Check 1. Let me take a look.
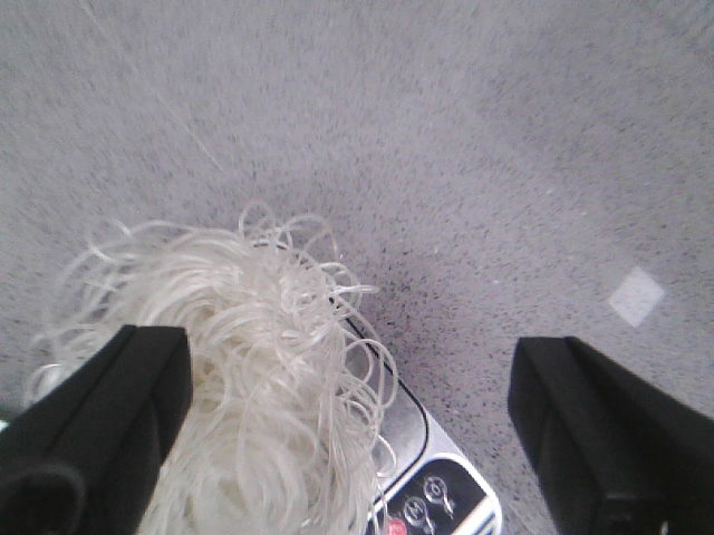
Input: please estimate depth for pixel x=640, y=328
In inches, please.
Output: 14.6
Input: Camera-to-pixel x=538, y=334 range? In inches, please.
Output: 13.9
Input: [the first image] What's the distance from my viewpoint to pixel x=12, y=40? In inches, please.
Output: 14.5
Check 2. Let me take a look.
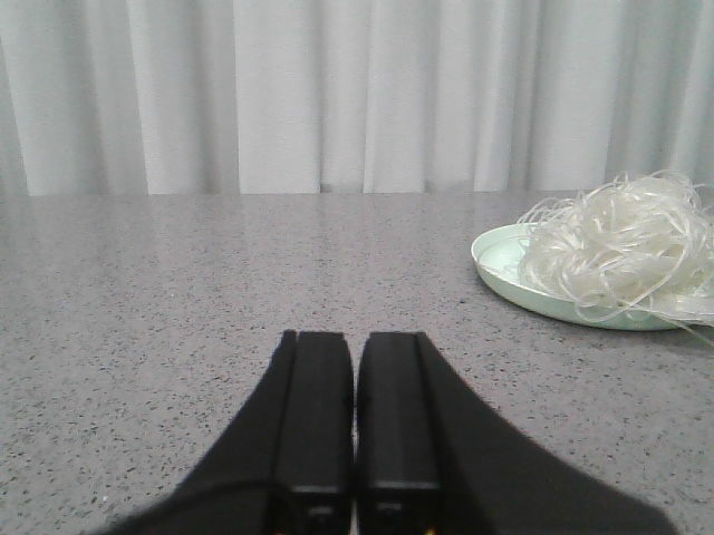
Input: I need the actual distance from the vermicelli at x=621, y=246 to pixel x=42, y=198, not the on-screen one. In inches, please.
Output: 26.8
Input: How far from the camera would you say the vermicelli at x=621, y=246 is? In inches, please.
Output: 13.1
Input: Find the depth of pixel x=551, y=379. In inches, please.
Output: 11.8
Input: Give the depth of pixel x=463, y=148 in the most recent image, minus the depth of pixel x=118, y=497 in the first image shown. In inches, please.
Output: 25.6
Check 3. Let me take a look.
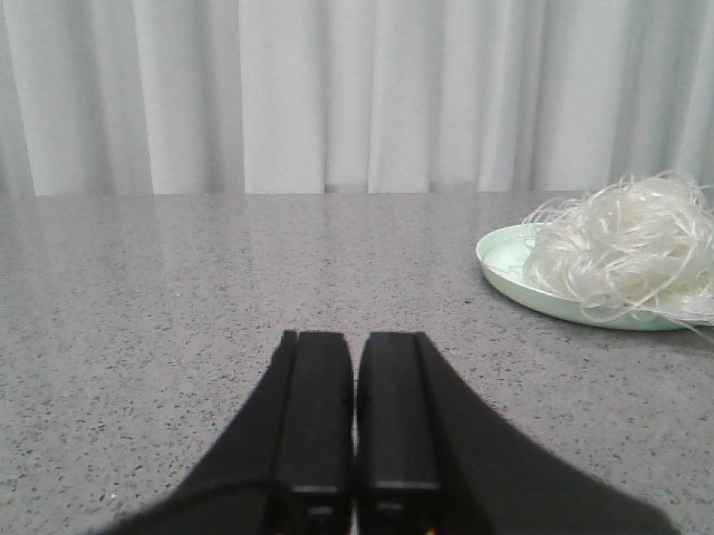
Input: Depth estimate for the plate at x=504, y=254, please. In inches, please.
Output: 18.3
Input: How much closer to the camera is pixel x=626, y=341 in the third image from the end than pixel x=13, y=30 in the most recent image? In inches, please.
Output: 11.0
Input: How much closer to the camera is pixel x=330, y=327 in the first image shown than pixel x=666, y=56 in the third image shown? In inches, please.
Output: 16.4
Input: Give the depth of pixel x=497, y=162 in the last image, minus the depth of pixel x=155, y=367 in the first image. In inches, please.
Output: 24.5
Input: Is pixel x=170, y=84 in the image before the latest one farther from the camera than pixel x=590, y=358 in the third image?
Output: yes
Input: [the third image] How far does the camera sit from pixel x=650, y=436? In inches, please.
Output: 10.1
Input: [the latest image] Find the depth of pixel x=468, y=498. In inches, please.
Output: 2.6
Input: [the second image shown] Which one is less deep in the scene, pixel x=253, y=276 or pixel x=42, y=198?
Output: pixel x=253, y=276
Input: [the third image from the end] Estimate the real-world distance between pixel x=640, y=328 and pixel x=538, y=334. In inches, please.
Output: 3.0
